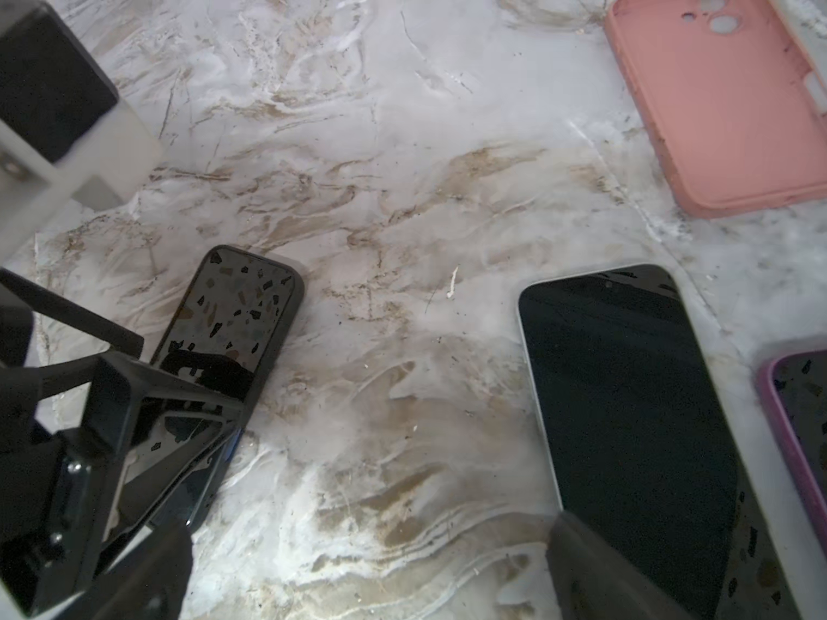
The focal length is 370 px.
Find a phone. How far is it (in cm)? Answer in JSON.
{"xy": [649, 473], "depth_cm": 14.8}
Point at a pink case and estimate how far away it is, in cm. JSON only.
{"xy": [754, 141], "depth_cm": 18.3}
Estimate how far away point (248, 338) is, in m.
0.21
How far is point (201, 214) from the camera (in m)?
0.26
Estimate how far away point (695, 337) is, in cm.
15.8
